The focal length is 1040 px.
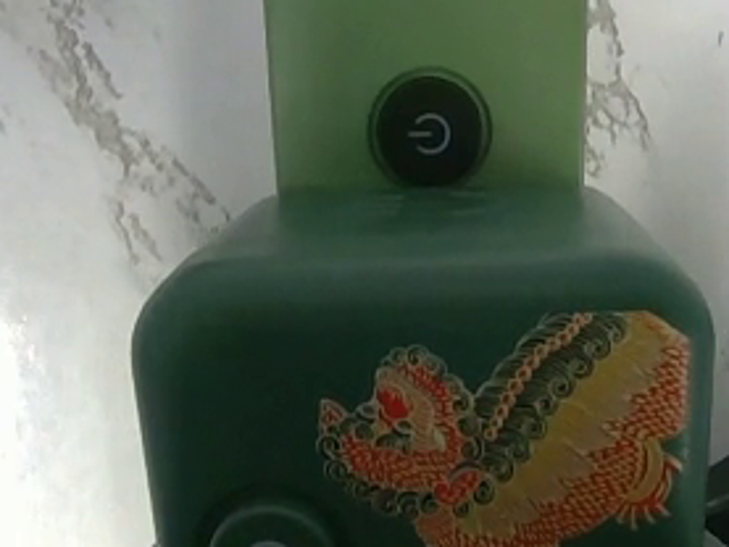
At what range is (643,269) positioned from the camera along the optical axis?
9.6 cm

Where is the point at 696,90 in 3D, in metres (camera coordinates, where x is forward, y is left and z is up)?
(0.230, -0.074, 0.040)

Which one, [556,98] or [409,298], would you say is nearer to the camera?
[409,298]

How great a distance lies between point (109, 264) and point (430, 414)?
12.8cm

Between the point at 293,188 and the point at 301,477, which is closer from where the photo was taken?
the point at 301,477

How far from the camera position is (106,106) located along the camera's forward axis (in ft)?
0.69

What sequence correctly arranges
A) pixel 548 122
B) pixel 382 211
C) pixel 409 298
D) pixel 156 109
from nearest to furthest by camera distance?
pixel 409 298, pixel 382 211, pixel 548 122, pixel 156 109

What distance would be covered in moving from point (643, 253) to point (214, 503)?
4.8 cm

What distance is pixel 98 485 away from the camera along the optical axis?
0.21 m

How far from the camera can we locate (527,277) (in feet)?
0.32

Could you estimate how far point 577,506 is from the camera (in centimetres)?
9.8

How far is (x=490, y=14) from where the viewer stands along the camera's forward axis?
14.7 cm

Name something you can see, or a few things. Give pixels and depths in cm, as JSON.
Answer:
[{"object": "dark green cube plug", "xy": [425, 487], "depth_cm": 9.9}, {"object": "light green power strip", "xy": [425, 14], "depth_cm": 14.8}]

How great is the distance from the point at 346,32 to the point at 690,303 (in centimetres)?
7.2

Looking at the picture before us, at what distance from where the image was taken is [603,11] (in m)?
0.23

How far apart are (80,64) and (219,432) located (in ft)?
0.43

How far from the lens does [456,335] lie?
97 millimetres

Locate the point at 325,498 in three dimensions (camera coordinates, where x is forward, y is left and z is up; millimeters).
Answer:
(100, 4, -22)
